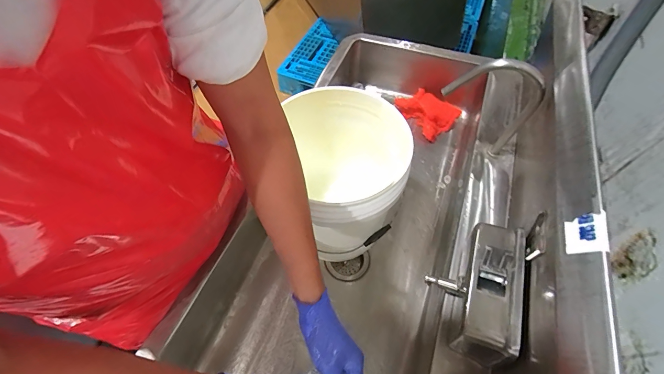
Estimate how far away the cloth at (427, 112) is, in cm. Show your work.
Edge pixels: (394, 98), (435, 139)
Actual span ≈ 19.0 cm
Span in the image = √((435 - 394)² + (139 - 98)²) = 58 px
Focal length ≈ 320 px
Depth = focal length · actual span / span in the image = 320 · 19.0 / 58 = 104.8 cm
